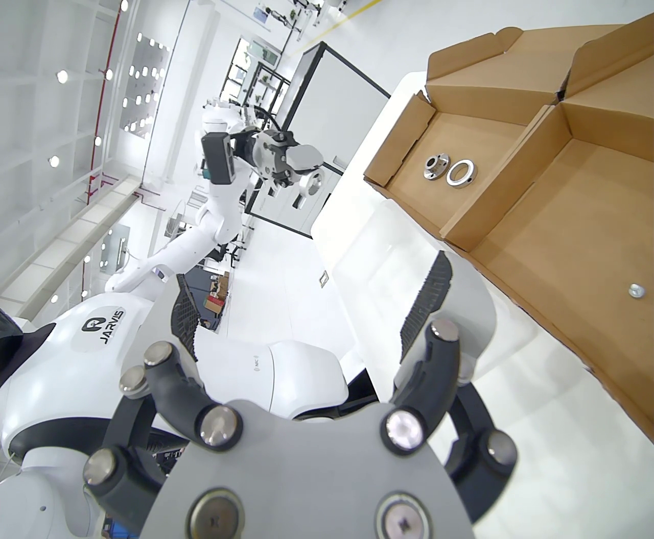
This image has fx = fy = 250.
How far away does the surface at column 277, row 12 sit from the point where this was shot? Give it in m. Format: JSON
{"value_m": 4.628}
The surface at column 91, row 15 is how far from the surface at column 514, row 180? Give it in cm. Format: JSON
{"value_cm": 628.6}
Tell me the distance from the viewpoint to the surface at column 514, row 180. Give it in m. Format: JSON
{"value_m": 0.316}
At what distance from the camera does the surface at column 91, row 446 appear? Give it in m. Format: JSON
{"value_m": 0.329}
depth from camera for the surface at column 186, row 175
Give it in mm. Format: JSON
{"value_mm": 5888}
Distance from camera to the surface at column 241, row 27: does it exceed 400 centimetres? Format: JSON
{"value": true}
